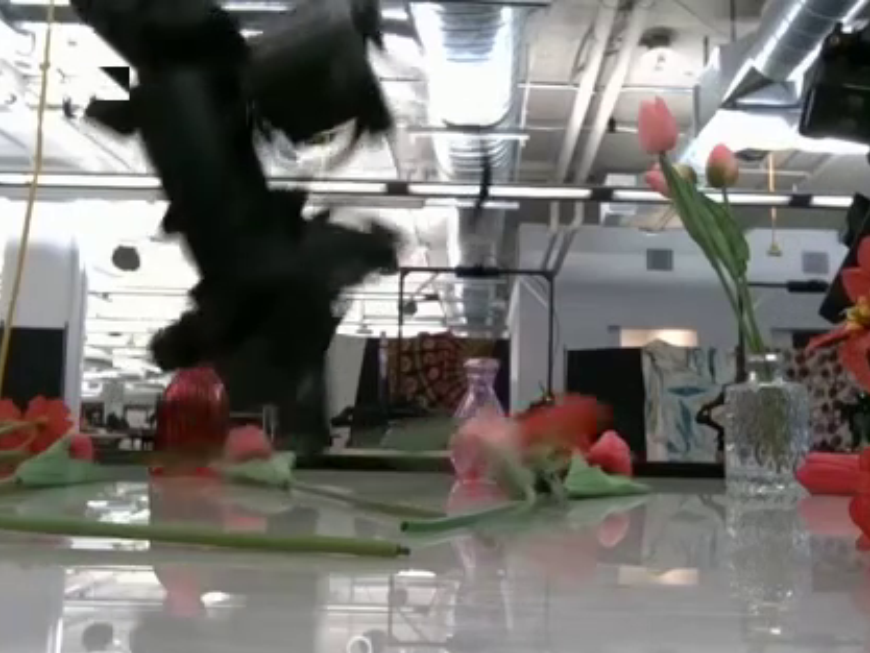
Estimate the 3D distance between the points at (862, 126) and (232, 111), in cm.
32.9
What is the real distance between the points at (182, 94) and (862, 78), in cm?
33.3
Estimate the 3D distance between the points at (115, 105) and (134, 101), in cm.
1.5
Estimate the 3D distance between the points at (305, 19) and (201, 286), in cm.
14.4
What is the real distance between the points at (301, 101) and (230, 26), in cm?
5.4
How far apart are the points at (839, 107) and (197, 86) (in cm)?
32.7
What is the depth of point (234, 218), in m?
0.34
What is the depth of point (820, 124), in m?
0.37
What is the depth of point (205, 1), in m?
0.33
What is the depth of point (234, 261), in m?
0.33
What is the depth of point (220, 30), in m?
0.35
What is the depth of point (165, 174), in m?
0.34
